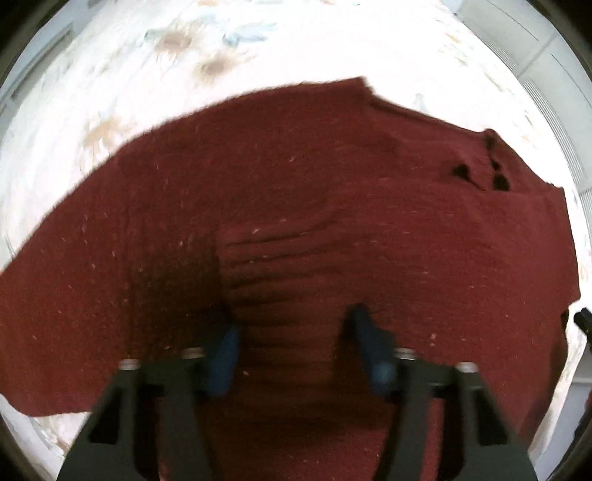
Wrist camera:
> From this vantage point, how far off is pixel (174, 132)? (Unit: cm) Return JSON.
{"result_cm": 10.8}
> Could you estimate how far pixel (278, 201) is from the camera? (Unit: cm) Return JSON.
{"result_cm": 11.2}
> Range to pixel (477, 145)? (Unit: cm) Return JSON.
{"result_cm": 14.2}
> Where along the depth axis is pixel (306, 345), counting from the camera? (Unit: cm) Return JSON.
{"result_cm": 10.4}
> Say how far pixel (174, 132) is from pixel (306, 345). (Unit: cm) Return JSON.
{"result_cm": 14.0}
